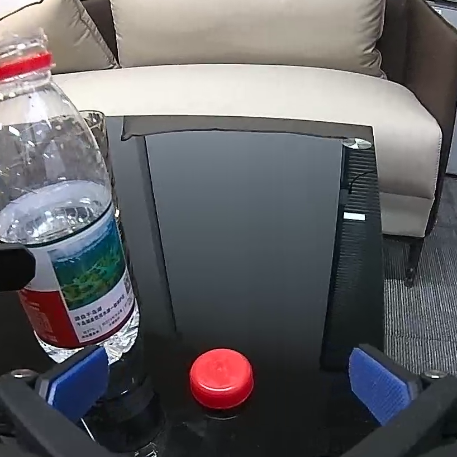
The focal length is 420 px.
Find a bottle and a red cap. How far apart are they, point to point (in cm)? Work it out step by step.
Bottle: pixel (44, 175), depth ~ 16.2 cm
Red cap: pixel (221, 377), depth ~ 20.8 cm
Gap in the image plane ~ 12.3 cm
Depth gap = 20.8 - 16.2 = 4.6 cm
Distance = sqrt(gap in the image plane**2 + depth gap**2) = sqrt(12.3**2 + 4.6**2) = 13.1 cm
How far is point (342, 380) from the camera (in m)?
0.217
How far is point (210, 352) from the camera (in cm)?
22.0
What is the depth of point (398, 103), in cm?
89.2
